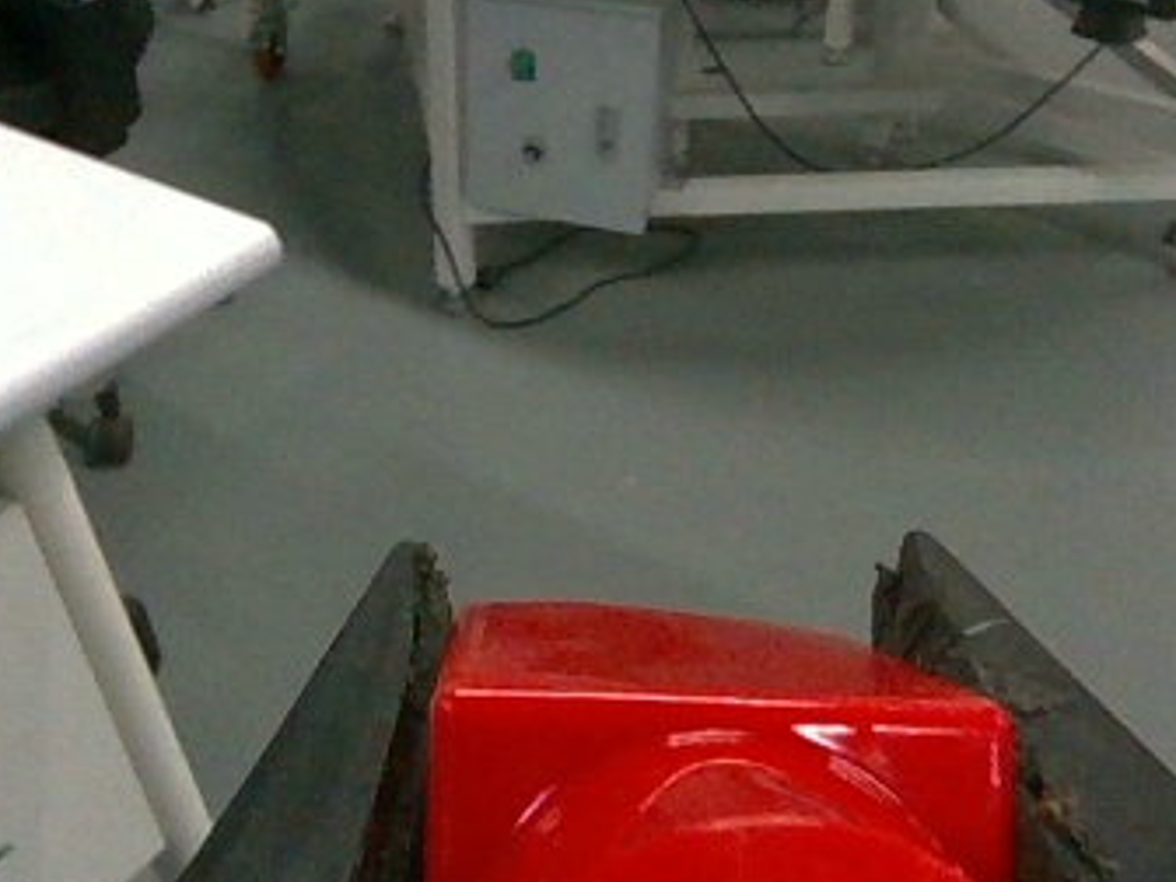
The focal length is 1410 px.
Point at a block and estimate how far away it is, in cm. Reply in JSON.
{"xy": [740, 873], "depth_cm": 6.2}
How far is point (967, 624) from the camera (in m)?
0.087
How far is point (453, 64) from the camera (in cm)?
183.8
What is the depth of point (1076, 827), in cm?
7.0
